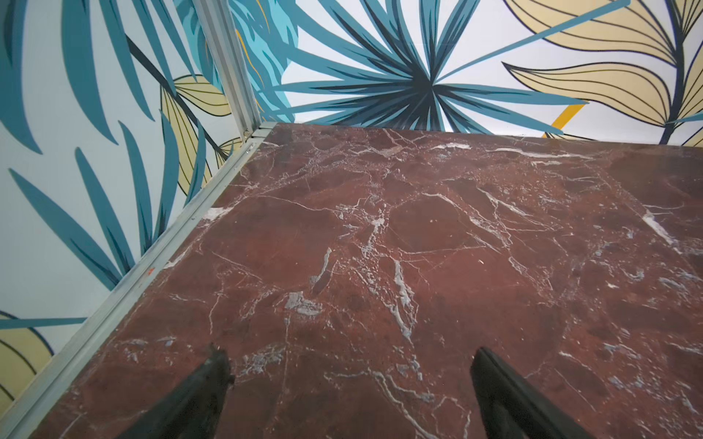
> The distance from the gripper fingertips to the blue blade at (59, 221) is what in cm? Leave out the unit.
29.1
